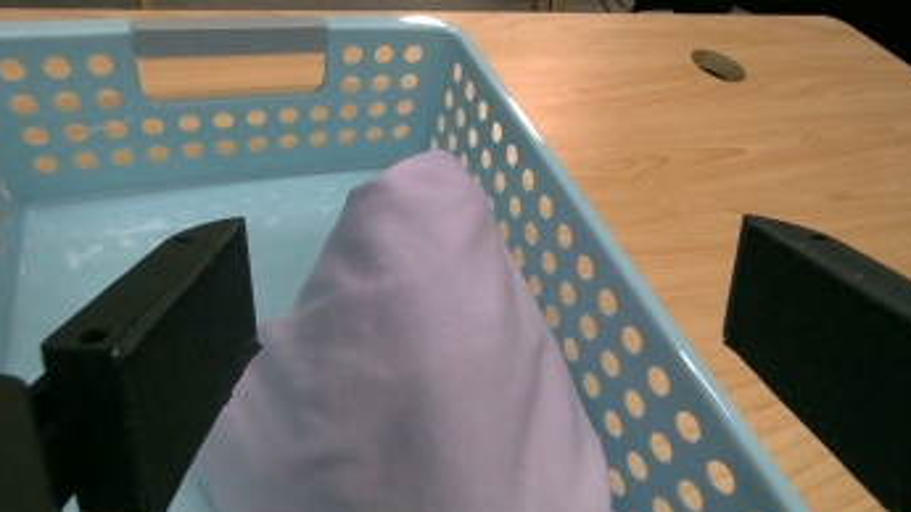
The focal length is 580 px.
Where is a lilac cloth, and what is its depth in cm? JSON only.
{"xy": [405, 420], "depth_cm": 13.8}
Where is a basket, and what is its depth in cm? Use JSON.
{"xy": [46, 170], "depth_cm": 24.9}
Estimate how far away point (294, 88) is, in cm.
35.5
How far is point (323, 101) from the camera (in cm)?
27.9
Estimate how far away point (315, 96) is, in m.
0.275
